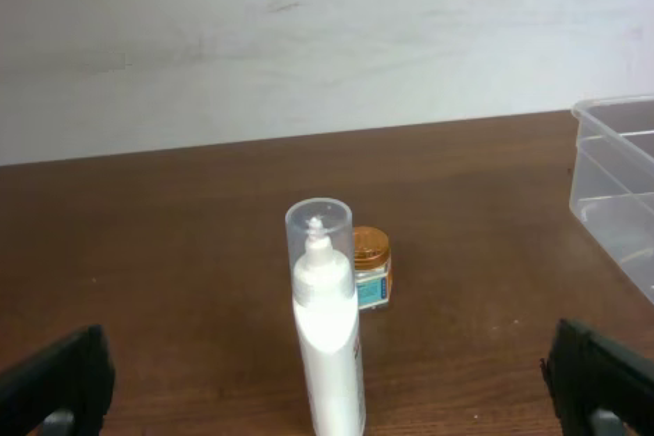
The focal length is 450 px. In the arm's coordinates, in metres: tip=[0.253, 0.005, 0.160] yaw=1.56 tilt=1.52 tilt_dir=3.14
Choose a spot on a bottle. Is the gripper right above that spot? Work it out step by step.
Bottle: at (319, 218)
Where the gripper would land: below the image
Error right in the image ≈ -0.008 m
Error up in the image ≈ 0.094 m
Image right, in the arm's axes = (cos(yaw), sin(yaw)) = (cos(1.56), sin(1.56)) = (0.011, 1.000)
Image up, in the arm's axes = (-sin(yaw), cos(yaw)) = (-1.000, 0.011)
Move = error right × image right + error up × image up = -0.008 × (0.011, 1.000) + 0.094 × (-1.000, 0.011) = (-0.094, -0.007) m
Target = tip + move = (0.253, 0.005) + (-0.094, -0.007) = (0.159, -0.002) m
Distance to move = √((-0.094)² + (-0.007)²) = 0.094 m
Lined up (within 0.02 m)? 0.094 ≥ 0.02, so no
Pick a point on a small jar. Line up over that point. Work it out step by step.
Small jar: at (370, 240)
Where the gripper would land: below the image
Error right in the image ≈ 0.017 m
Error up in the image ≈ 0.191 m
Image right, in the arm's axes = (cos(yaw), sin(yaw)) = (cos(1.56), sin(1.56)) = (0.011, 1.000)
Image up, in the arm's axes = (-sin(yaw), cos(yaw)) = (-1.000, 0.011)
Move = error right × image right + error up × image up = 0.017 × (0.011, 1.000) + 0.191 × (-1.000, 0.011) = (-0.191, 0.019) m
Target = tip + move = (0.253, 0.005) + (-0.191, 0.019) = (0.062, 0.024) m
Distance to move = √((-0.191)² + 0.019²) = 0.192 m
Lined up to begin with (within 0.02 m)? 0.192 ≥ 0.02, so no
